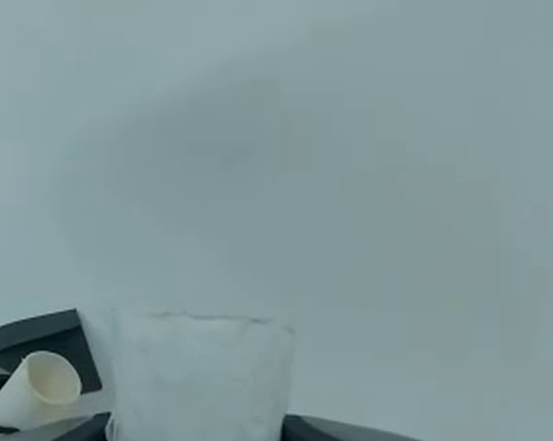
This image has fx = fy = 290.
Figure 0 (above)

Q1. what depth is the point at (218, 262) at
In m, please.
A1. 0.278

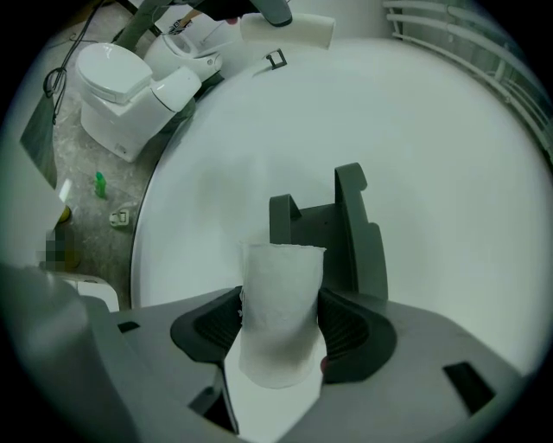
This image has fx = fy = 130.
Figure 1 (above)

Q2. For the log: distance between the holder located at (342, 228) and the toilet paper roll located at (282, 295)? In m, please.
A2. 0.131

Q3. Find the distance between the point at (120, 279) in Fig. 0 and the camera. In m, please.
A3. 0.273

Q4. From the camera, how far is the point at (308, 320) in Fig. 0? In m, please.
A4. 0.272

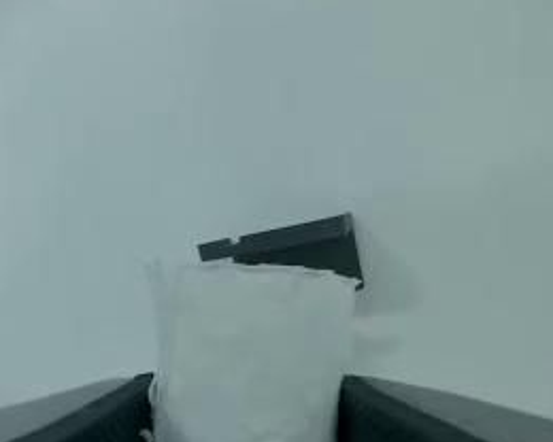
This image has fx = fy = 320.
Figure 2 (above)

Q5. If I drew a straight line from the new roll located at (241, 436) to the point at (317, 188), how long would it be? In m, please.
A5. 0.361

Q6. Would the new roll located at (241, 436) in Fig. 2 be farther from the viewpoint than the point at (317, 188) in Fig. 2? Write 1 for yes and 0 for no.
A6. 0

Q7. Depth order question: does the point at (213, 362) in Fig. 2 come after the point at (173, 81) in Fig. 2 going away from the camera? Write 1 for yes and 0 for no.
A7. 0

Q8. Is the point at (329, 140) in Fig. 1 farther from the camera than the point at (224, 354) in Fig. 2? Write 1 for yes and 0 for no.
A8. 1

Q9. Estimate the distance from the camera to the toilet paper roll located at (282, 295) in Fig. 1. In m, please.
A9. 0.091

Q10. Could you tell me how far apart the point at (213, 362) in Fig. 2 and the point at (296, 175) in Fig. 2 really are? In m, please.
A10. 0.363

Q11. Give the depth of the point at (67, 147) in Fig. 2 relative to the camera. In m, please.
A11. 0.564

